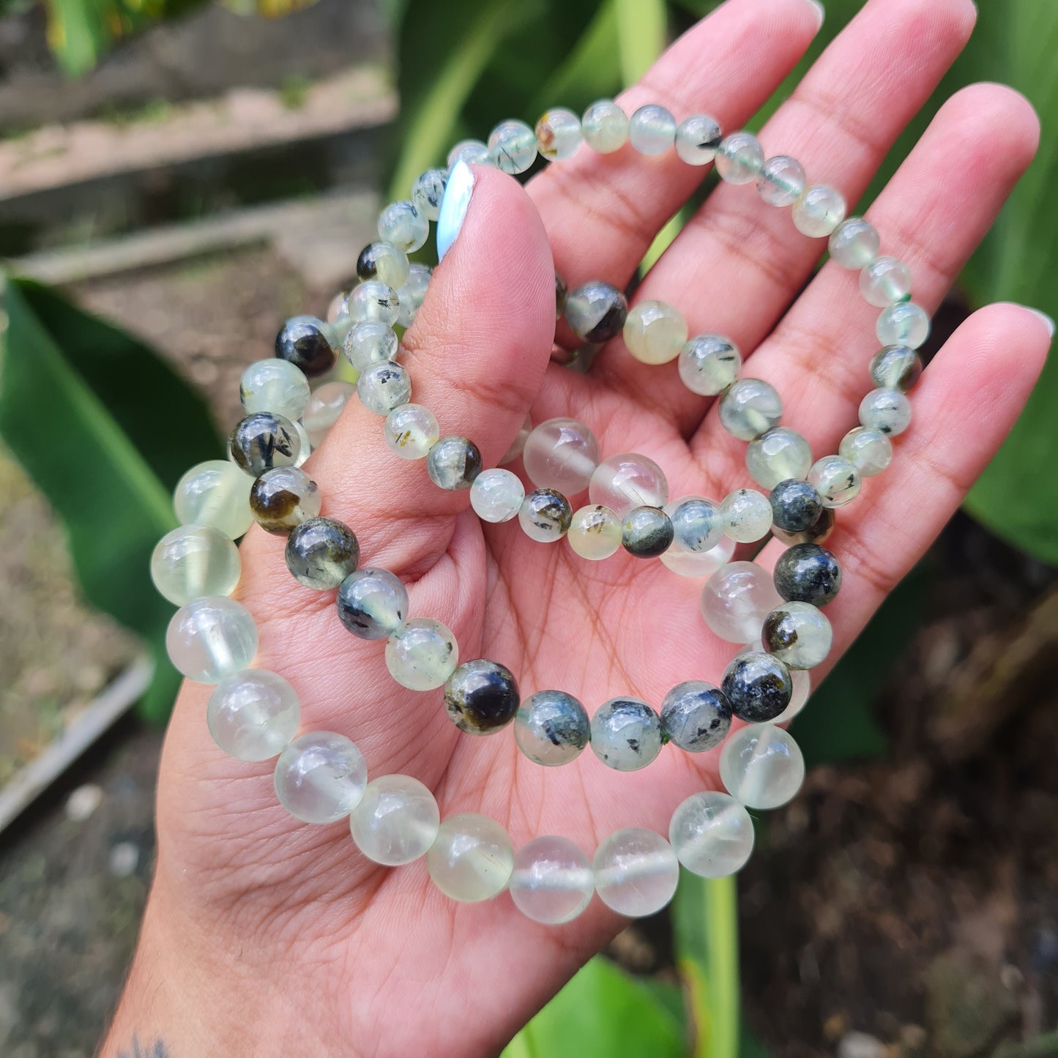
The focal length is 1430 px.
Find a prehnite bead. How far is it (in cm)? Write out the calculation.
Pixel: (321, 777)
Edges: (290, 813), (351, 742)
Size in the image = sqrt((351 - 290)^2 + (813 - 742)^2) = 94 px
Actual size: about 1.0 cm
Distance from the camera = focal length * actual size / size in the image = 1430 * 1.0 / 94 = 15.2 cm
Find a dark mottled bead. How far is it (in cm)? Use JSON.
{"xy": [482, 696], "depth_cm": 15.3}
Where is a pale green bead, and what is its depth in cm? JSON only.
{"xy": [195, 564], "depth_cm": 15.9}
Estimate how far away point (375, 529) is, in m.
0.160
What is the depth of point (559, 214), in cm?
18.7
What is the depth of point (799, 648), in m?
0.161
